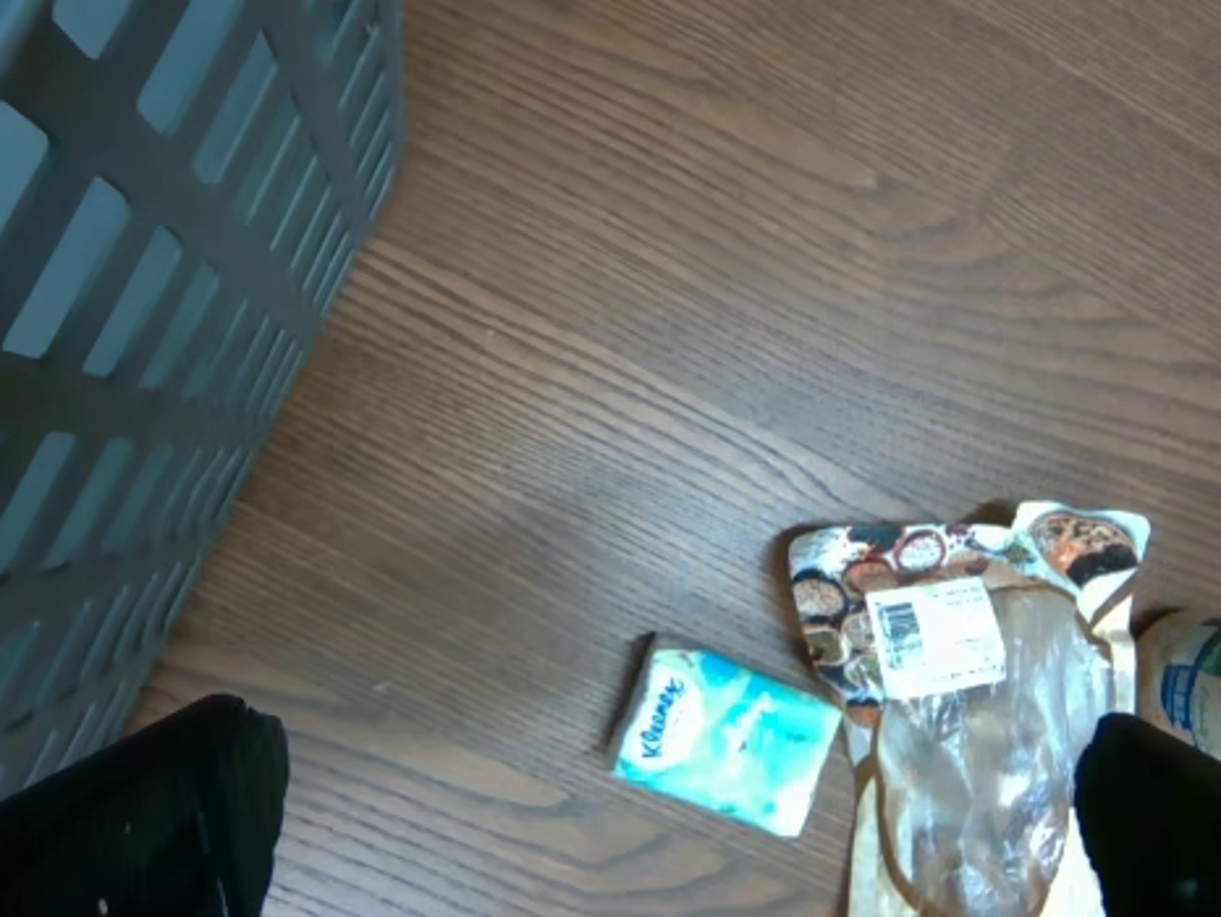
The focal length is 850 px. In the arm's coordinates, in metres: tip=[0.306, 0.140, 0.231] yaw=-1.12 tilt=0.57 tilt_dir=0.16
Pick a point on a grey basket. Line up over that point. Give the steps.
Grey basket: at (119, 341)
Going straight down, the gripper lands at: (557, 584)
Offset right in the image ~ -0.090 m
Offset up in the image ~ 0.058 m
Image right, in the arm's axes = (cos(yaw), sin(yaw)) = (cos(-1.12), sin(-1.12)) = (0.436, -0.900)
Image up, in the arm's axes = (-sin(yaw), cos(yaw)) = (0.900, 0.436)
Move = offset right * image right + offset up * image up = -0.090 * (0.436, -0.900) + 0.058 * (0.900, 0.436) = (0.013, 0.106) m
Target = tip + move = (0.306, 0.140) + (0.013, 0.106) = (0.319, 0.246) m
Length of the move = sqrt(0.013**2 + 0.106**2) = 0.107 m
Lined up before the move (within 0.02 m)? 0.107 >= 0.02, so no
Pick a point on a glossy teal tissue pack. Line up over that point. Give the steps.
Glossy teal tissue pack: at (724, 734)
Going straight down, the gripper lands at: (557, 584)
Offset right in the image ~ 0.061 m
Offset up in the image ~ -0.052 m
Image right, in the arm's axes = (cos(yaw), sin(yaw)) = (cos(-1.12), sin(-1.12)) = (0.436, -0.900)
Image up, in the arm's axes = (-sin(yaw), cos(yaw)) = (0.900, 0.436)
Move = offset right * image right + offset up * image up = 0.061 * (0.436, -0.900) + (-0.052) * (0.900, 0.436) = (-0.020, -0.078) m
Target = tip + move = (0.306, 0.140) + (-0.020, -0.078) = (0.286, 0.062) m
Length of the move = sqrt((-0.020)**2 + (-0.078)**2) = 0.081 m
Lined up before the move (within 0.02 m)? 0.081 >= 0.02, so no
